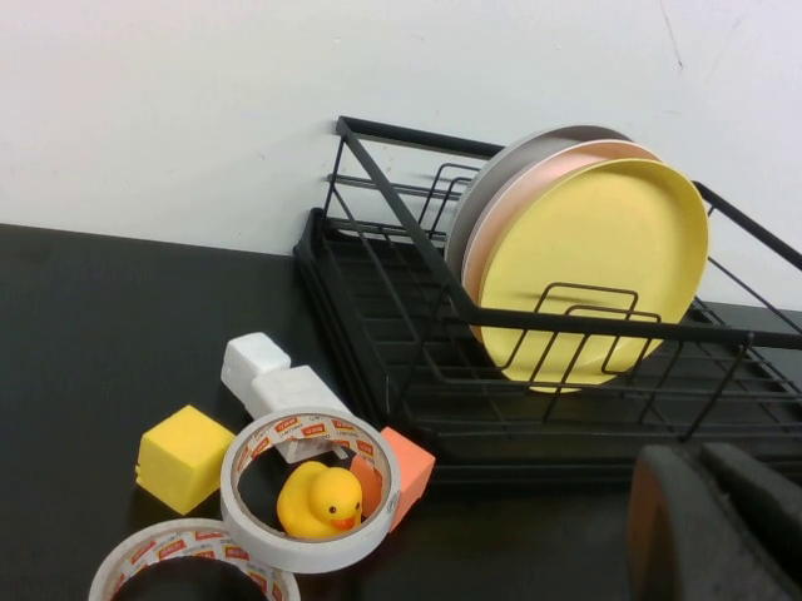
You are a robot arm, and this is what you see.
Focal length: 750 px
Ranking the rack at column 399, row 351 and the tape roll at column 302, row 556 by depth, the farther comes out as the rack.
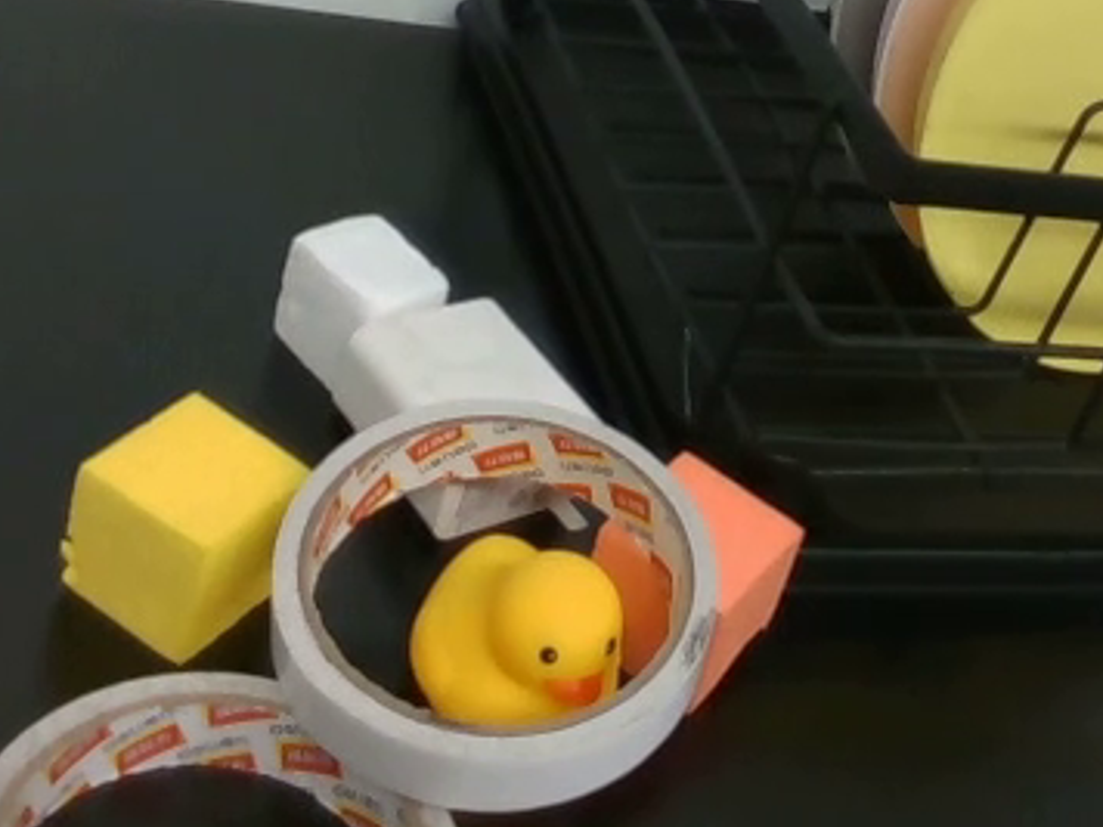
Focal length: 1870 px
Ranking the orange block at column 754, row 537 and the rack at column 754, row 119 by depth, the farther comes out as the rack.
